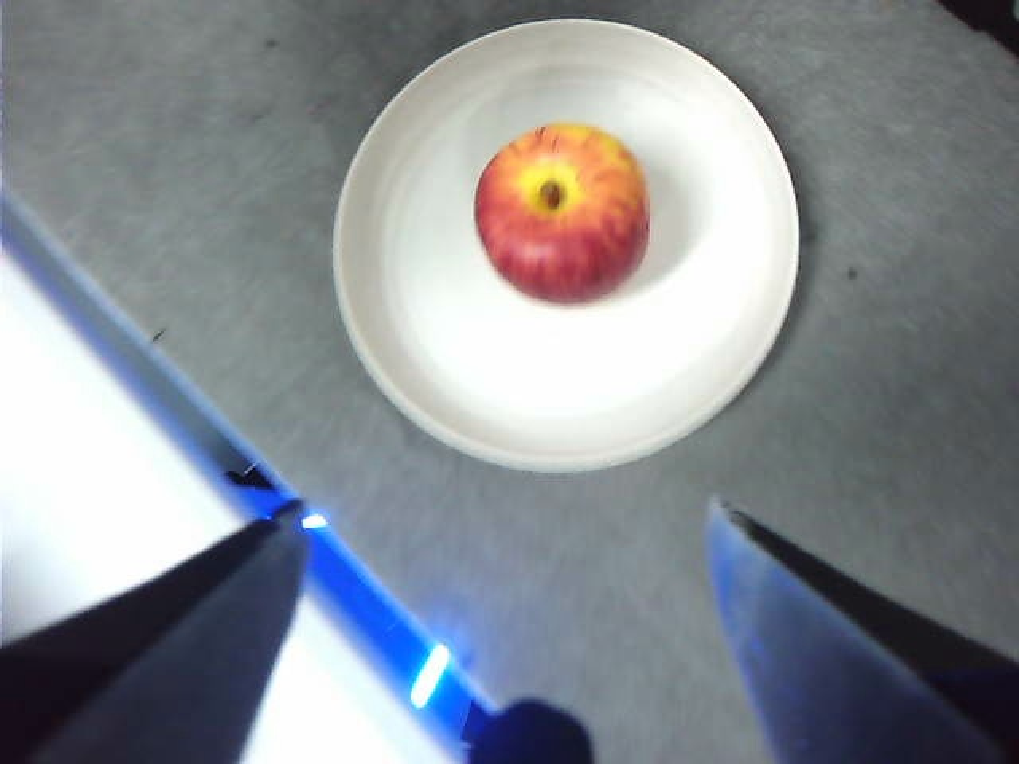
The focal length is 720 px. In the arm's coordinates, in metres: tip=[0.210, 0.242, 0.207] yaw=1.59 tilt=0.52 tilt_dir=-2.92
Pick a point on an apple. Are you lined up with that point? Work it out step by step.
Apple: at (559, 214)
Where the gripper would land: (566, 496)
Gap right in the image: about 0.000 m
Gap up in the image: about 0.106 m
Image right, in the arm's axes = (cos(yaw), sin(yaw)) = (cos(1.59), sin(1.59)) = (-0.019, 1.000)
Image up, in the arm's axes = (-sin(yaw), cos(yaw)) = (-1.000, -0.019)
Move = gap right * image right + gap up * image up = 0.000 * (-0.019, 1.000) + 0.106 * (-1.000, -0.019) = (-0.106, -0.002) m
Target = tip + move = (0.210, 0.242) + (-0.106, -0.002) = (0.104, 0.240) m
Distance to move = sqrt((-0.106)^2 + (-0.002)^2) = 0.106 m
Lined up (within 0.02 m)? 0.106 >= 0.02, so no
